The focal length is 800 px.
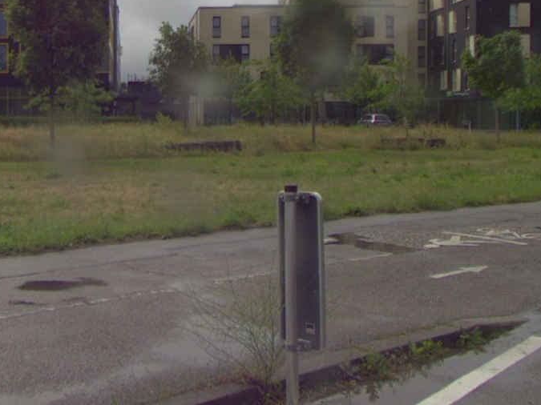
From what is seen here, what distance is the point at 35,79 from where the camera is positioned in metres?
24.3

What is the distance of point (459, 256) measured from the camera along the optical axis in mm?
8633

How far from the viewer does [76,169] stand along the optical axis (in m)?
19.3

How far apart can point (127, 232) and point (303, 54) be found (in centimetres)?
2408

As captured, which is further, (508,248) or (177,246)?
(508,248)

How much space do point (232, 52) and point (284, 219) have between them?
65.2 meters

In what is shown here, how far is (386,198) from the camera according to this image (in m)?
12.7

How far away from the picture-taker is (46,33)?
2409cm

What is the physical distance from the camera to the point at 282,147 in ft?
103

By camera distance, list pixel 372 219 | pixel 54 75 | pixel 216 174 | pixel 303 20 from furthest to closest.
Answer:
pixel 303 20
pixel 54 75
pixel 216 174
pixel 372 219

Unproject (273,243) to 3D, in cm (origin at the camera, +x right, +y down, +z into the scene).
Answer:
(0, 42, 886)

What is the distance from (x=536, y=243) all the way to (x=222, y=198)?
421cm

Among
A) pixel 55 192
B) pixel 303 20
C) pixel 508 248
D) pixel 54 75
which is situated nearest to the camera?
pixel 508 248

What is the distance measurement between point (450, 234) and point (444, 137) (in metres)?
29.3

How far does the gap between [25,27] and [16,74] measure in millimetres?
1891

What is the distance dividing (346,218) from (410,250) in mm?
2376

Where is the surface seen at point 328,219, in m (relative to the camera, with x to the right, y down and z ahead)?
(0.70, 0.20, 10.96)

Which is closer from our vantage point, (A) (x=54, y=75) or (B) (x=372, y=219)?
(B) (x=372, y=219)

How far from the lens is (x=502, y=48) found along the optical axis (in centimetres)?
4034

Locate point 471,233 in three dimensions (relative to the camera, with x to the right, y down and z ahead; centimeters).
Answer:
(228, 32, 1023)

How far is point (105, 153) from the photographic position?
2659 cm

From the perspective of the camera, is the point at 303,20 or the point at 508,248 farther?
the point at 303,20

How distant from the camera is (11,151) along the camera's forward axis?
24.2 m
